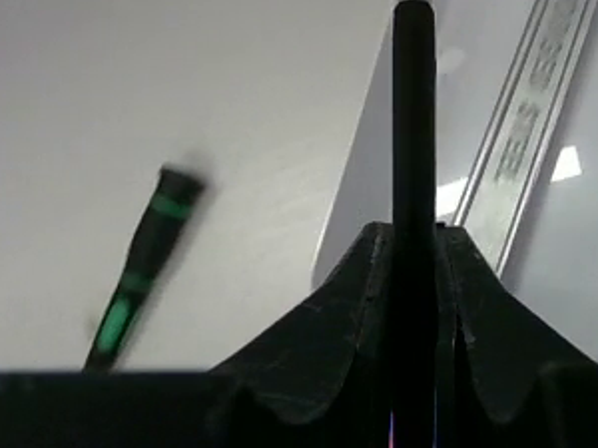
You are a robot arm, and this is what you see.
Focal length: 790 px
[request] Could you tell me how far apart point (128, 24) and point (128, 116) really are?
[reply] about 1.7 in
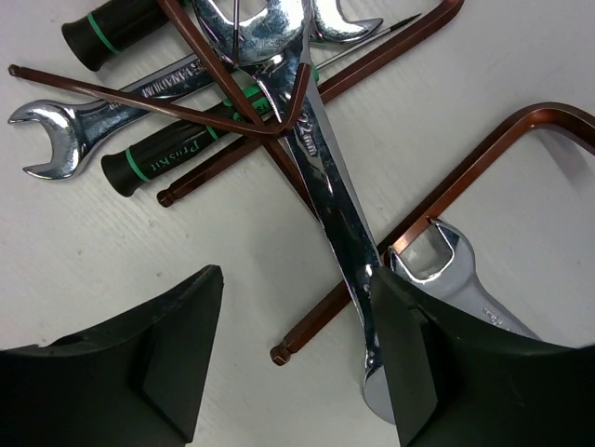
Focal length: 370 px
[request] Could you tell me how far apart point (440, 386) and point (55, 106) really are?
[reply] about 6.9 in
